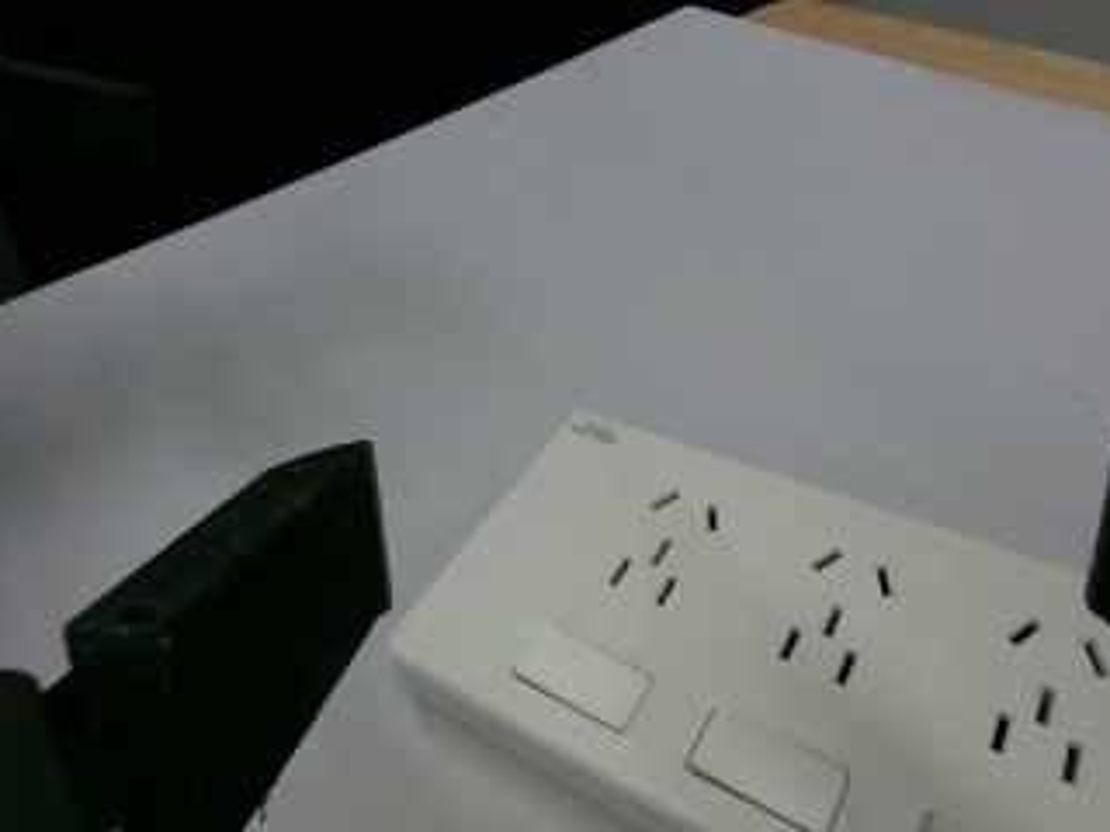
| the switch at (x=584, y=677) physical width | 12 millimeters. |
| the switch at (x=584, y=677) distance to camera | 164 millimeters. |
